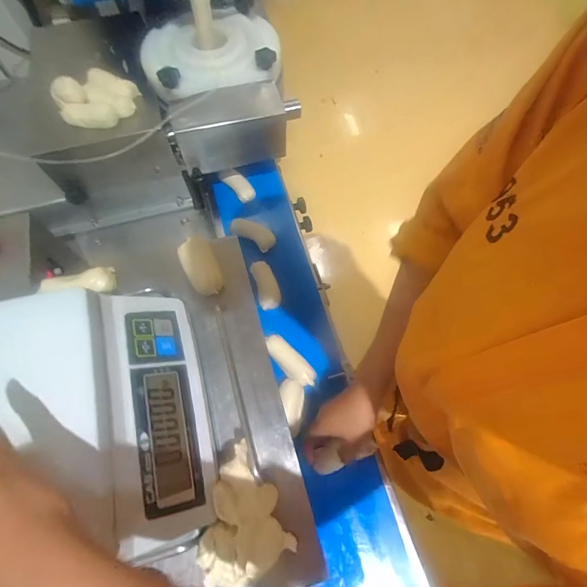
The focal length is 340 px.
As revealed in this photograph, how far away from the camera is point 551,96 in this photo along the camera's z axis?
0.228 meters

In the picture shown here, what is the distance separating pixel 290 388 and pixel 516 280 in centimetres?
42.7

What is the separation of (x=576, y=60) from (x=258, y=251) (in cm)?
54.8

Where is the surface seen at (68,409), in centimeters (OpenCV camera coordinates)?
(-22.7, 11.8, 34.8)

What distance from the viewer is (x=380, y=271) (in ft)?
5.366

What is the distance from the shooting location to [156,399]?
0.356 meters

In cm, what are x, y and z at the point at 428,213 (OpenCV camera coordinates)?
(14.9, -8.8, 37.8)

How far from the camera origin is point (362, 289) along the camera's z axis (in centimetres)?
166.6

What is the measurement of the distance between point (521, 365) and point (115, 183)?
72.1 cm

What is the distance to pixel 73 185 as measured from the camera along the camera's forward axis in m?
0.639

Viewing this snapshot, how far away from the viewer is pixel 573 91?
206 mm

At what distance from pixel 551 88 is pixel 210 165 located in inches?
22.06

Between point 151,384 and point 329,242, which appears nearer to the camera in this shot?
point 151,384

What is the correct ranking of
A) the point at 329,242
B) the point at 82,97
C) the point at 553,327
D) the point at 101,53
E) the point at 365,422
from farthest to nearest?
1. the point at 329,242
2. the point at 101,53
3. the point at 82,97
4. the point at 365,422
5. the point at 553,327

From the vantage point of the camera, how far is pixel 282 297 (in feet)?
2.166

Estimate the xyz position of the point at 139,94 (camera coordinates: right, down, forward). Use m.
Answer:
(-0.276, -0.358, 0.617)

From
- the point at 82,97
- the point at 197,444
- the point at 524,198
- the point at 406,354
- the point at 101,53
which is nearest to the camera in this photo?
the point at 524,198

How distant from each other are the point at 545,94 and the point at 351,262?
1367mm

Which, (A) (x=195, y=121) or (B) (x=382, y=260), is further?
(B) (x=382, y=260)

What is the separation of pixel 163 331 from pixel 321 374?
302 millimetres

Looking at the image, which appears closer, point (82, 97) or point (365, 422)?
point (365, 422)

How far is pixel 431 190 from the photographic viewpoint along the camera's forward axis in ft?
1.207

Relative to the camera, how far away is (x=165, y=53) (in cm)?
64.8
